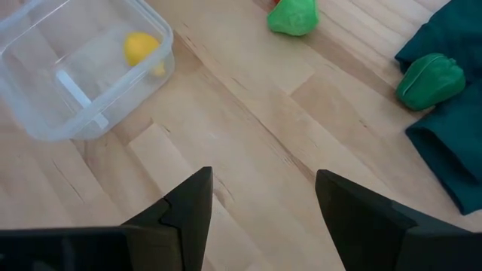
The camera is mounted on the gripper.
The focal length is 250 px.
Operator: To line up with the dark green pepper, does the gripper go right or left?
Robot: Right
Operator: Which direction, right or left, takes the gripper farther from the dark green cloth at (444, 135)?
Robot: Left
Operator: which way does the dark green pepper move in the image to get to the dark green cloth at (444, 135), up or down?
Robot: Down
